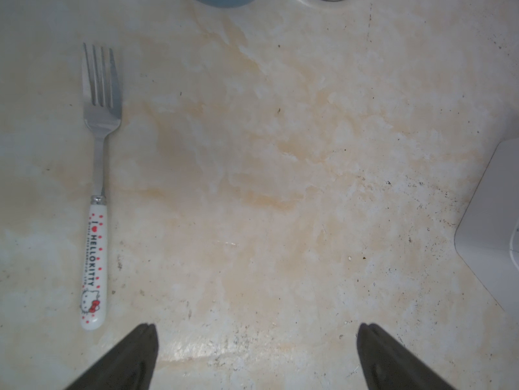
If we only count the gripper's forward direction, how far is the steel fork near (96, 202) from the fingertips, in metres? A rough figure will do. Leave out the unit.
0.08
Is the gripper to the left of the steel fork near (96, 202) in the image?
Nope.
